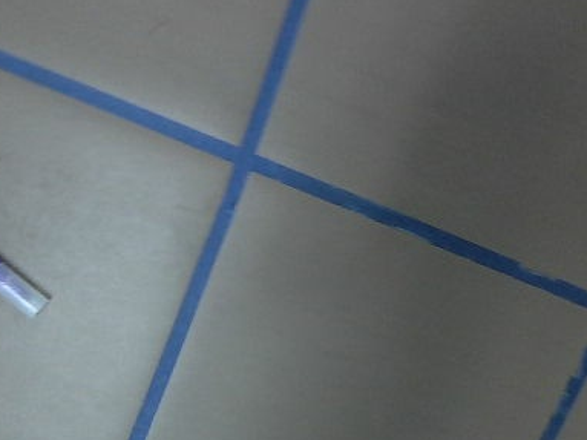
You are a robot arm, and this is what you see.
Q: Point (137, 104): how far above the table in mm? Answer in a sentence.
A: It's 0 millimetres up.
